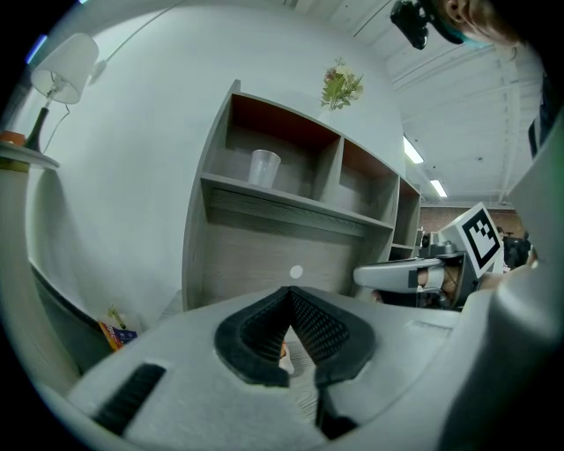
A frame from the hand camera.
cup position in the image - column 263, row 166
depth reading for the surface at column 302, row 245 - 44.6 centimeters
